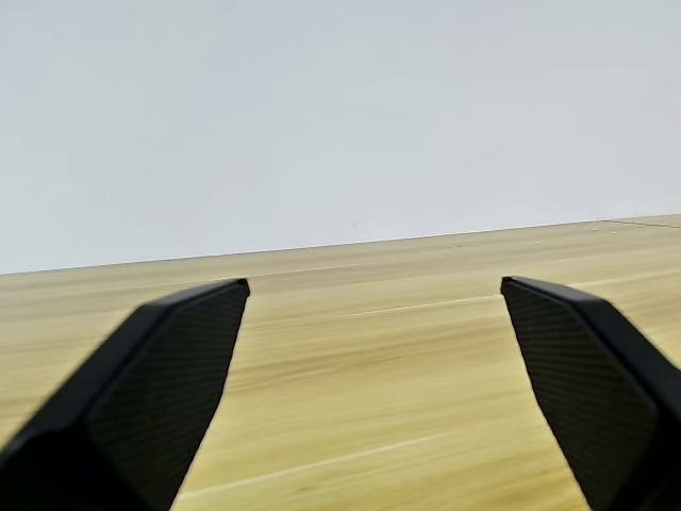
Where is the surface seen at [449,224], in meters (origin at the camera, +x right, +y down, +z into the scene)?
(0.221, -0.108, 0.677)

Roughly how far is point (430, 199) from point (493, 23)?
0.320 meters

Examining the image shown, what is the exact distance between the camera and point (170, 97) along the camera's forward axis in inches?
21.02

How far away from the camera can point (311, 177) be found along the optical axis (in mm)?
603

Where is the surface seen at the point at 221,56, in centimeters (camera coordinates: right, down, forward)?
(-20.0, -35.6, 52.6)

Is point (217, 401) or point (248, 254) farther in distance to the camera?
point (248, 254)

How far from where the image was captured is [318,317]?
1.219 ft

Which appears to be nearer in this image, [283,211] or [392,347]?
[392,347]

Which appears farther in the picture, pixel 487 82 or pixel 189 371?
pixel 487 82

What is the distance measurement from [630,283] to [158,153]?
2.440 ft

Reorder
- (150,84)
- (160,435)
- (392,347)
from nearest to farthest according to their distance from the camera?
(160,435) < (392,347) < (150,84)

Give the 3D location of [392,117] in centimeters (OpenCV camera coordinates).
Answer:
(8.7, -28.8, 59.0)

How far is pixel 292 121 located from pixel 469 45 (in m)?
0.345

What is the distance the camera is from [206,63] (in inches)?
20.72

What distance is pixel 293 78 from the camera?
21.60 inches

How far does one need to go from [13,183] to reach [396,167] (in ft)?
2.191

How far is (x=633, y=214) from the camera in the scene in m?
0.743

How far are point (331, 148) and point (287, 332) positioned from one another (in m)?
0.388

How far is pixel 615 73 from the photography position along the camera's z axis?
0.641 meters

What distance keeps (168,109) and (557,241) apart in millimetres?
760

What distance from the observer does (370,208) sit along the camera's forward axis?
63.9 centimetres

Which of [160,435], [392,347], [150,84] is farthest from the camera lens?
[150,84]

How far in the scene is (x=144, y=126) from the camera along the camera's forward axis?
54.1cm
